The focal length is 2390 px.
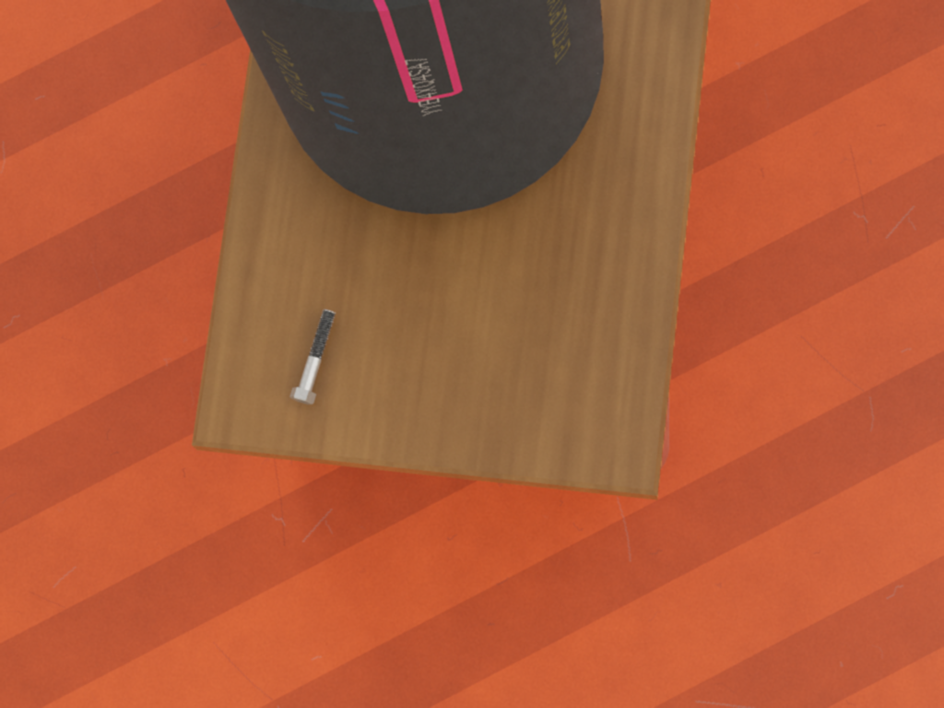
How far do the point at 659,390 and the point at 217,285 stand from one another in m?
0.100

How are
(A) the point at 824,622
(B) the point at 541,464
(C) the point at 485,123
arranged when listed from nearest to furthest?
(C) the point at 485,123, (B) the point at 541,464, (A) the point at 824,622

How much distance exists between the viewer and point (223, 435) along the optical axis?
0.517 meters

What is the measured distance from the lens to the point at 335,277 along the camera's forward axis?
52.3cm

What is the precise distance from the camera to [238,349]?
521 millimetres

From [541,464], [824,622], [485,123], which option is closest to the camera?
[485,123]

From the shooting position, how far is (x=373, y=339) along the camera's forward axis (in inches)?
20.44

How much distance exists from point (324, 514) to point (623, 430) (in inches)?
5.09

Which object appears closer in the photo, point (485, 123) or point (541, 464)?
point (485, 123)

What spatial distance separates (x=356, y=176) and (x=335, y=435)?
0.186ft

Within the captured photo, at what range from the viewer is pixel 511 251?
1.709ft

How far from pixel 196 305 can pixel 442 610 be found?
0.104 m

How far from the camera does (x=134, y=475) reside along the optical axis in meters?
0.622

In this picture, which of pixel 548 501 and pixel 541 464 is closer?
pixel 541 464

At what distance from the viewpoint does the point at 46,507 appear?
622 mm

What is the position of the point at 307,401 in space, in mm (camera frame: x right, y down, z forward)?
(-35, 10, 513)

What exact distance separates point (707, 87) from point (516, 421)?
0.156 metres

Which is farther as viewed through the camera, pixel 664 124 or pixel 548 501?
pixel 548 501

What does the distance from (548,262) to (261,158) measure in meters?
0.068

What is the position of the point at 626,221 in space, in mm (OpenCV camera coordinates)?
(34, -29, 520)

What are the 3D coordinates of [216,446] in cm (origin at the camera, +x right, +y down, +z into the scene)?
(-5.5, 2.0, 51.8)

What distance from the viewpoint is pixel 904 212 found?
2.036 ft

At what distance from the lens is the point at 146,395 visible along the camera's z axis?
627mm
